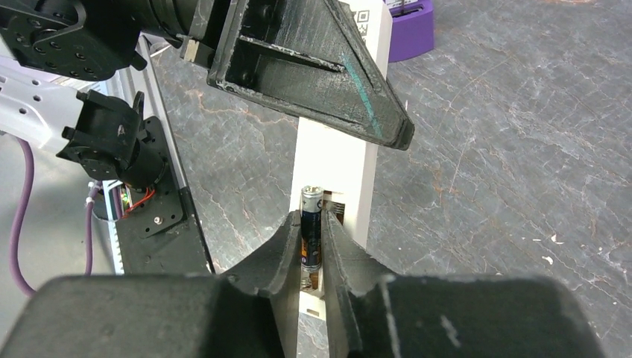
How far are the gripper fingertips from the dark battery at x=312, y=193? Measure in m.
From the end effector fingertips to the dark battery at x=312, y=193 it is 0.014 m.

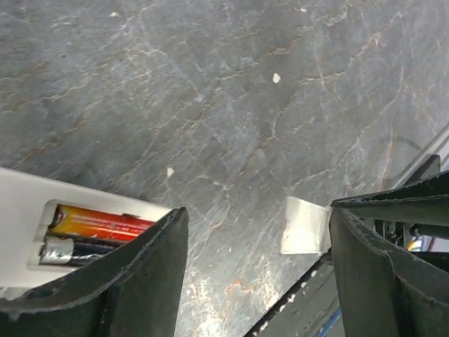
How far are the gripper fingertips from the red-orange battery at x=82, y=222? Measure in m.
From the end effector fingertips to the red-orange battery at x=82, y=222 it is 0.064 m.

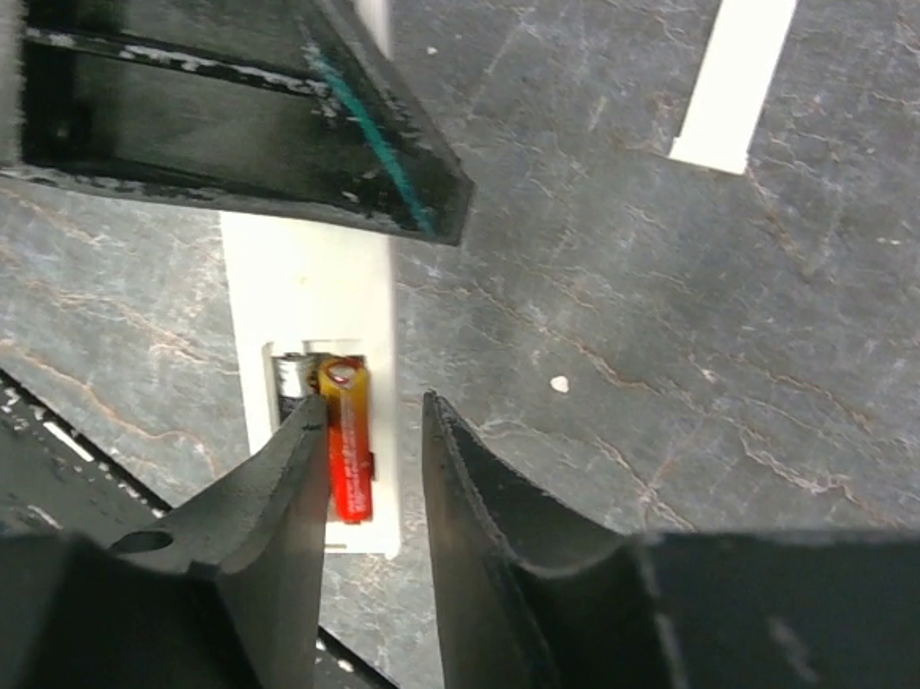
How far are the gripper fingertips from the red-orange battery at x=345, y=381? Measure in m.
From the end effector fingertips to the red-orange battery at x=345, y=381 it is 0.009 m.

